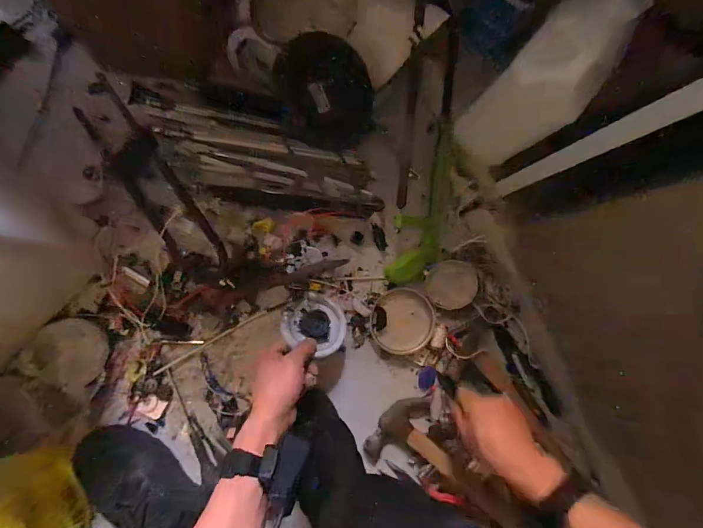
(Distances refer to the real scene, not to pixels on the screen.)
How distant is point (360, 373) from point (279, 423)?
223mm

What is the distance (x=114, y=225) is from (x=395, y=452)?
58.5cm

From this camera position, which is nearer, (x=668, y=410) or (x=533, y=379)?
(x=668, y=410)

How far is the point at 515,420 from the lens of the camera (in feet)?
1.488

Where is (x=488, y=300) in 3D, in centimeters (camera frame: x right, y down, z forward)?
(24.2, 6.5, 61.6)

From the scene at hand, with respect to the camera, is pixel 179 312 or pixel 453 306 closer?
pixel 179 312

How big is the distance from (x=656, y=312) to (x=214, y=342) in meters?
0.629

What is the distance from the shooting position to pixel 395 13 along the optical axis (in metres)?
0.507

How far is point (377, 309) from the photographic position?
589mm

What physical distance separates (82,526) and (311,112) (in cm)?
71.0

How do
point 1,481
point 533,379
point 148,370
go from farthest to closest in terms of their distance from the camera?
point 533,379 → point 148,370 → point 1,481

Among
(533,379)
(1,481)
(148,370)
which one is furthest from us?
(533,379)

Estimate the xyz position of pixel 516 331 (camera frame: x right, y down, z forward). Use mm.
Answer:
(295, 121, 624)

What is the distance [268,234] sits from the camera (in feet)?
1.880

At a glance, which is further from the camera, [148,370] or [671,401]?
[148,370]

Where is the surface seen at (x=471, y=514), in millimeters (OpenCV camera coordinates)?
(186, 388, 541)

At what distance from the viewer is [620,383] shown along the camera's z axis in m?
0.502

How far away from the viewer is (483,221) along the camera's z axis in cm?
59.9

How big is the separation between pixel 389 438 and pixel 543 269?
38.2cm

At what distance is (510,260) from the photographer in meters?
0.600

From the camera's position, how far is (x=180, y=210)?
1.767ft

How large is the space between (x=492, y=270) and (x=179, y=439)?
579 millimetres

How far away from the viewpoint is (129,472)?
0.546m
